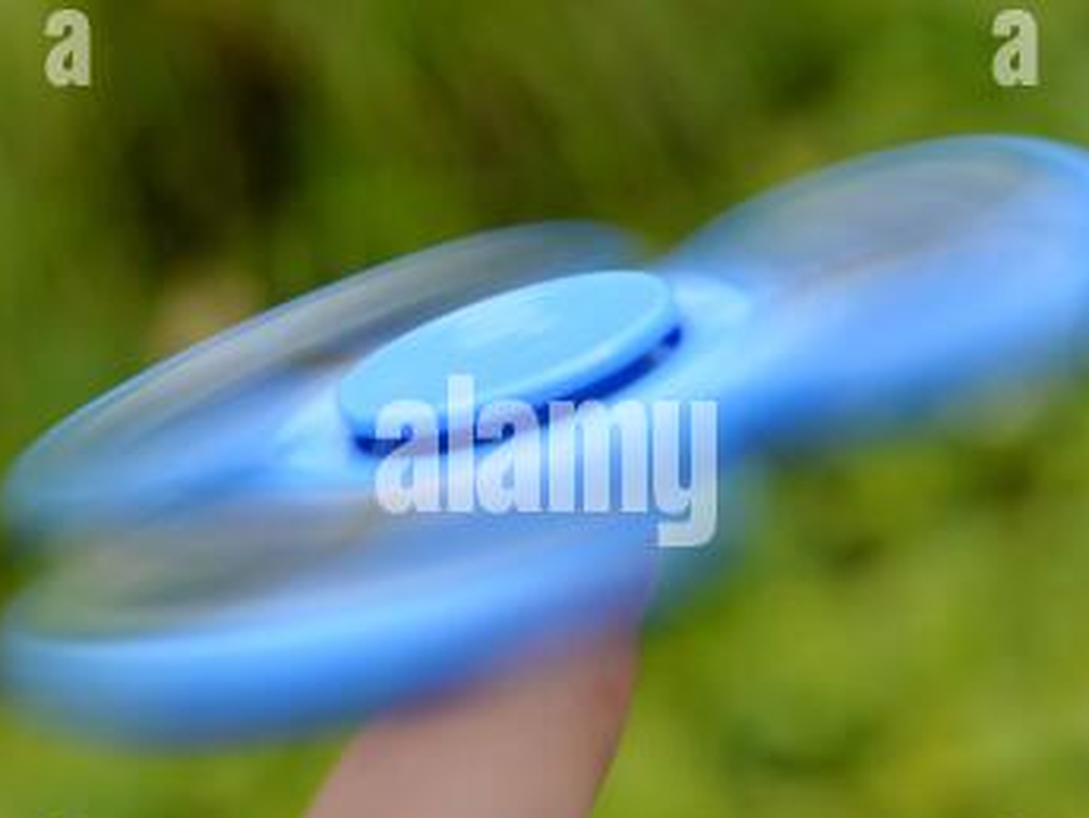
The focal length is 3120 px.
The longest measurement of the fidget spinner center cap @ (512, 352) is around 2.2 cm.
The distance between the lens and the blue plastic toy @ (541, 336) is 19.4 cm.
